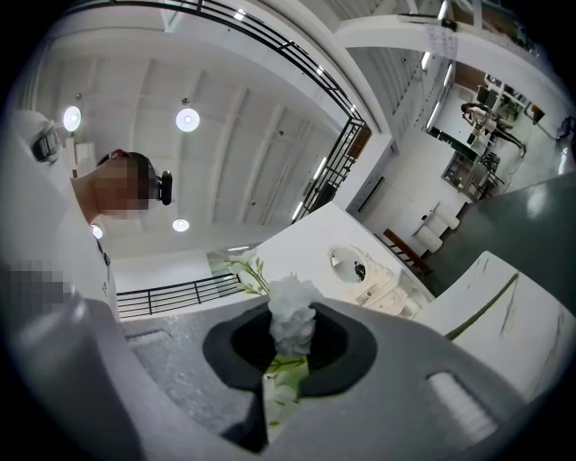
Input: In the actual world, pixel (283, 203) is how far from pixel (372, 221)? Round it.
Output: 465 cm
Input: Given pixel (267, 213) and pixel (355, 214), return the one farther from the camera.
Output: pixel (267, 213)
Input: I want to know how far pixel (340, 165) is from the camera. Round it.
Output: 392 cm
